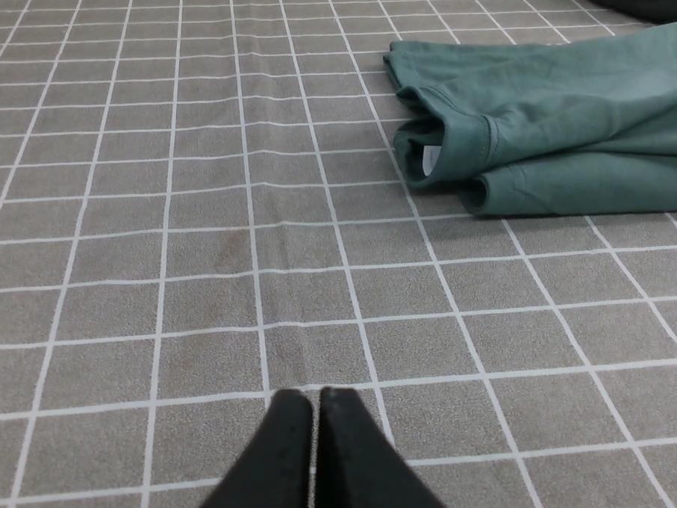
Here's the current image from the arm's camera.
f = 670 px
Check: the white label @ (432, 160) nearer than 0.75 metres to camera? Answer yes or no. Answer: yes
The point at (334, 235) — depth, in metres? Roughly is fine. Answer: 0.38 metres
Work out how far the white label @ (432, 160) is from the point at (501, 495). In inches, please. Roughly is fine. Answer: 8 inches
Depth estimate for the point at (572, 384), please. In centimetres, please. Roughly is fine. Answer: 30 centimetres
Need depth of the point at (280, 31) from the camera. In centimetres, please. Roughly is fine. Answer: 61 centimetres
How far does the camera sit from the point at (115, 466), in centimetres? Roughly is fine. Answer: 26 centimetres
